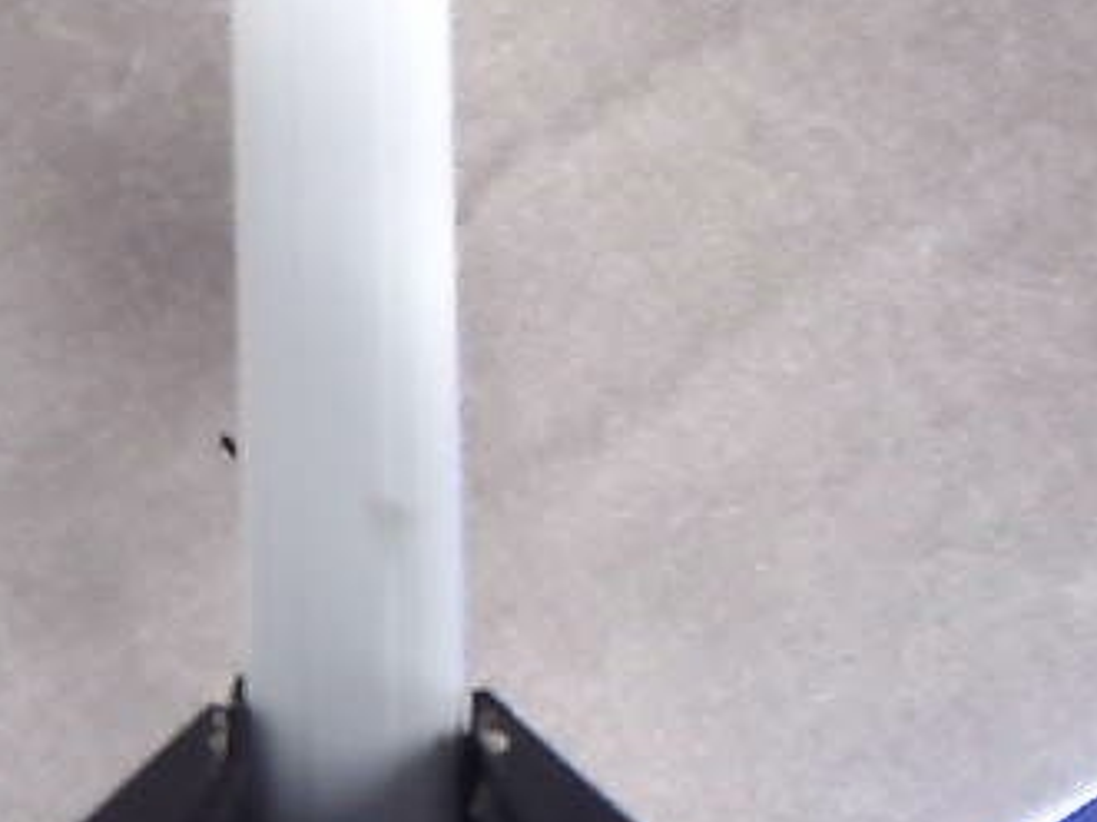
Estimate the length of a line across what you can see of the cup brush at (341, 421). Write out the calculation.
True size ~ 1.7 cm
Endpoints: (239, 423), (458, 420)
Size in the image = sqrt((458 - 239)**2 + (423 - 420)**2) = 219 px
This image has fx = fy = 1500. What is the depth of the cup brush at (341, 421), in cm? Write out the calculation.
Distance from the camera = focal length * true size / size in the image = 1500 * 1.7 / 219 = 11.6 cm
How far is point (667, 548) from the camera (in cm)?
31.9
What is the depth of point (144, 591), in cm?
31.8
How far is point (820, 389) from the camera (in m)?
0.326
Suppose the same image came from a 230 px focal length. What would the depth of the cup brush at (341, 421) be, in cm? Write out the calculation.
Distance from the camera = focal length * true size / size in the image = 230 * 1.7 / 219 = 1.8 cm
